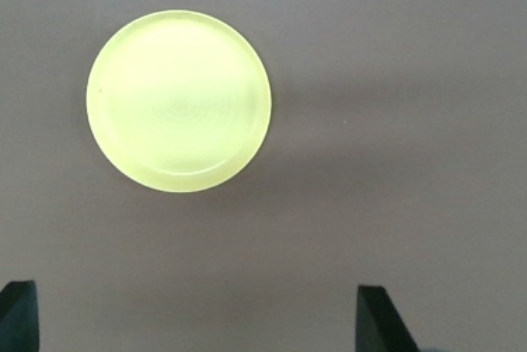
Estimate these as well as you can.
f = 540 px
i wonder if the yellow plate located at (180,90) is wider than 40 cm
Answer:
No.
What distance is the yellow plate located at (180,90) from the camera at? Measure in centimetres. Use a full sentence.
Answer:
The z-distance from the camera to the yellow plate located at (180,90) is 55.5 cm.
